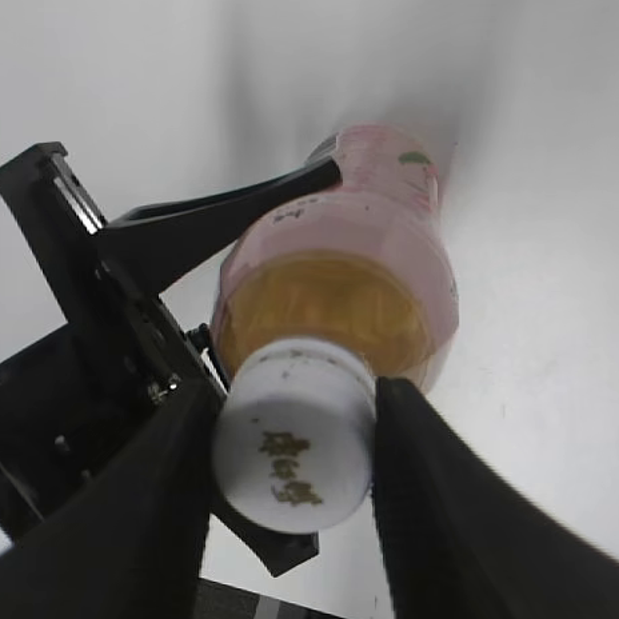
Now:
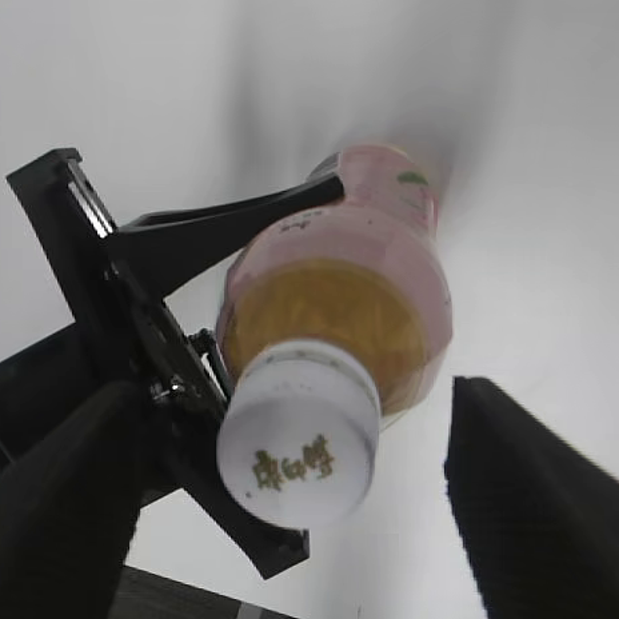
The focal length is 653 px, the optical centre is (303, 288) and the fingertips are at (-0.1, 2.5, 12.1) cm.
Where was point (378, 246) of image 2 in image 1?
[376, 233]
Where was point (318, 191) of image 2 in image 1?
[313, 176]
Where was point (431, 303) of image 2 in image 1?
[434, 291]
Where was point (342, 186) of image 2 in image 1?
[338, 170]
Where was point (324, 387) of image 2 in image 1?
[320, 388]
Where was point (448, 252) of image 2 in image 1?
[457, 230]
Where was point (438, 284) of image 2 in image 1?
[441, 271]
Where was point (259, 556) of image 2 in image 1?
[267, 558]
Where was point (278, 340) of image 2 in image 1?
[271, 339]
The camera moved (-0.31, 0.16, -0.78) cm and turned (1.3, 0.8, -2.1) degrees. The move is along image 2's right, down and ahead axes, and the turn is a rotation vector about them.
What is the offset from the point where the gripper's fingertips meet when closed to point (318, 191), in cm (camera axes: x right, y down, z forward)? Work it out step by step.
In image 1: (313, 176)
Lens distortion: small
With the camera's turn undone = (313, 176) rotated by (-1.3, -0.8, 2.1) degrees = (308, 191)
Parallax in x = 308 - 318 = -10 px
Pixels from centre = 308 - 303 = 5 px
Depth = (focal length * move right - pixels from centre * move ahead) / parallax = (653 * (-0.31) - 5 * (-0.78)) / (-10) = (-202.43 - (-3.9)) / (-10) = -198.53 / (-10) = 19.9 cm
Right of the camera = (x - centre x) * depth / focal length = (318 - 303) * 19.9 / 653 = 0.5 cm
Down from the camera = (y - centre y) * depth / focal length = (191 - 288) * 19.9 / 653 = -3.0 cm
Offset = (right, down, depth) - fingertips = (0.5, -3.0, 19.9) - (-0.1, 2.5, 12.1) = (0.6, -5.5, 7.8) cm
Is that point where the fingertips would close? no
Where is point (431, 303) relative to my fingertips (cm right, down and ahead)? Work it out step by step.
In image 1: (434, 291)
Lens distortion: small
With the camera's turn undone = (434, 291) rotated by (-1.3, -0.8, 2.1) degrees = (424, 310)
Parallax in x = 424 - 431 = -7 px, too small to triangulate
Estimated depth ≈ 16.3 cm
Right of the camera = (x - centre x) * depth / focal length = (431 - 303) * 16.3 / 653 = 3.2 cm
Down from the camera = (y - centre y) * depth / focal length = (303 - 288) * 16.3 / 653 = 0.4 cm
Offset = (right, down, depth) - fingertips = (3.2, 0.4, 16.3) - (-0.1, 2.5, 12.1) = (3.3, -2.1, 4.2) cm
Is that point where the fingertips would close? no
